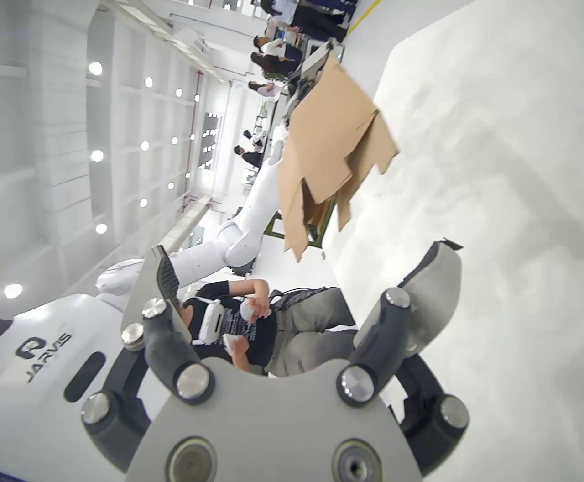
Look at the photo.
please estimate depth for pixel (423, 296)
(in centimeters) 8
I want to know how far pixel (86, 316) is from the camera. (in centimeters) 34
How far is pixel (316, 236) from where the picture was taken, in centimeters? 122
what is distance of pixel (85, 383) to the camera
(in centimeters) 27
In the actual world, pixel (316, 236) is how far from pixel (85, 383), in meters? 1.07
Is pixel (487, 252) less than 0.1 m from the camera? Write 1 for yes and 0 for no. 0
